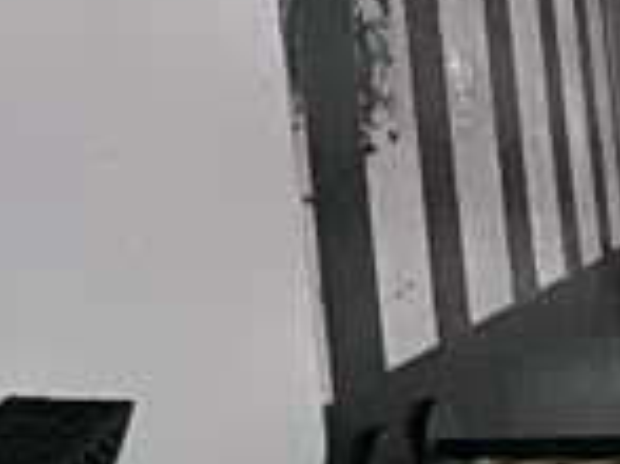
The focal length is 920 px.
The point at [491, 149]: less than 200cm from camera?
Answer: nope
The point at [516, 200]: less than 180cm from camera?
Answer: nope
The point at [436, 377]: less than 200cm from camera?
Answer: nope
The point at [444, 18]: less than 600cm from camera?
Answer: yep
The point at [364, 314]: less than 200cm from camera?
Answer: nope
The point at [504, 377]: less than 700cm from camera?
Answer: yep
